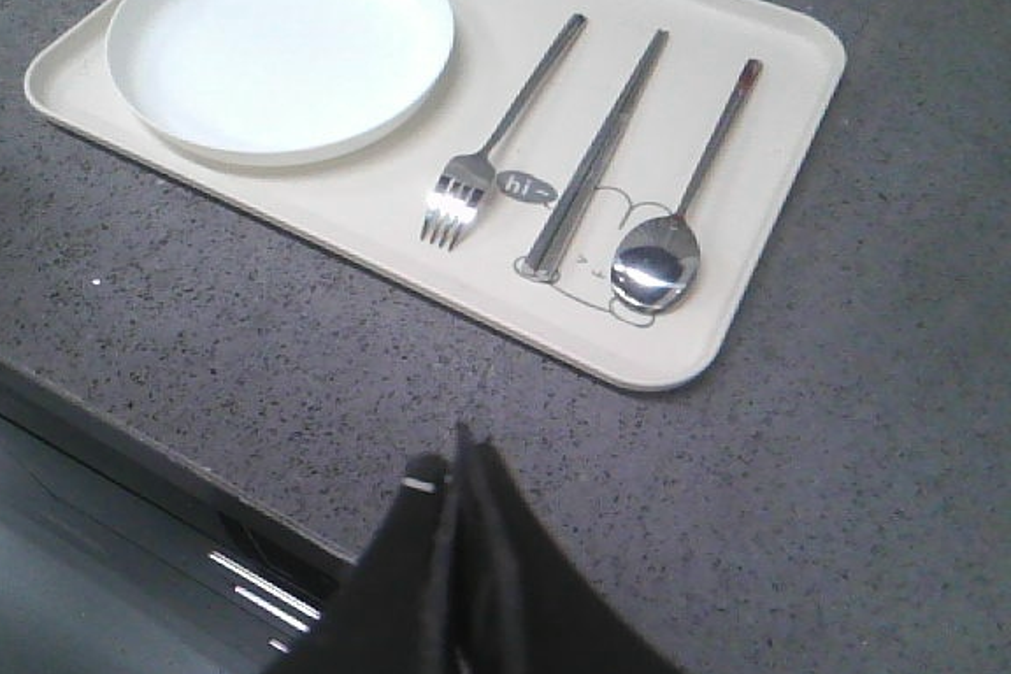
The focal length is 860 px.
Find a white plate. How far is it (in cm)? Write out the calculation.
Location: (271, 46)
Opposite edges: (106, 46), (451, 46)
Size in the image = 451 - 106 = 345 px
Physical size ≈ 18.4 cm
Distance = focal length × physical size / size in the image = 860 × 18.4 / 345 = 45.9 cm
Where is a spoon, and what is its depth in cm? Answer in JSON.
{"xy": [653, 269], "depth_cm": 38.9}
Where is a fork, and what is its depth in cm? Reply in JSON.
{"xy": [467, 178], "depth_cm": 41.0}
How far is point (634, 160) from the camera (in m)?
0.437
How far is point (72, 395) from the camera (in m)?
0.360
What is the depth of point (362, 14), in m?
0.494
